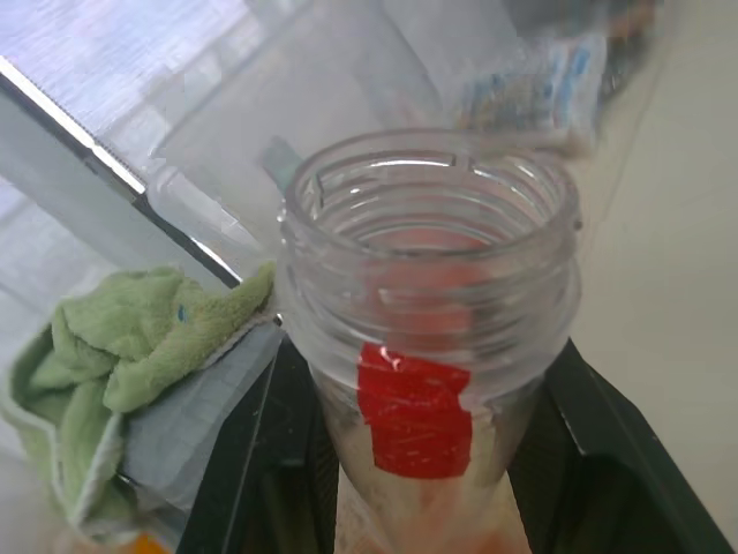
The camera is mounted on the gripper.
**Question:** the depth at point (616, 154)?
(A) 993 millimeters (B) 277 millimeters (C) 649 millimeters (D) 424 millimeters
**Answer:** (D)

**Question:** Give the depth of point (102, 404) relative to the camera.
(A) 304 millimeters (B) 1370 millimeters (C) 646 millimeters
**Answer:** (A)

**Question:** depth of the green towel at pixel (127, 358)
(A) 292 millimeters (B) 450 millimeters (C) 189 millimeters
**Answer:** (A)

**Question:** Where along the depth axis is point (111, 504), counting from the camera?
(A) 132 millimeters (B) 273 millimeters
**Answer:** (B)

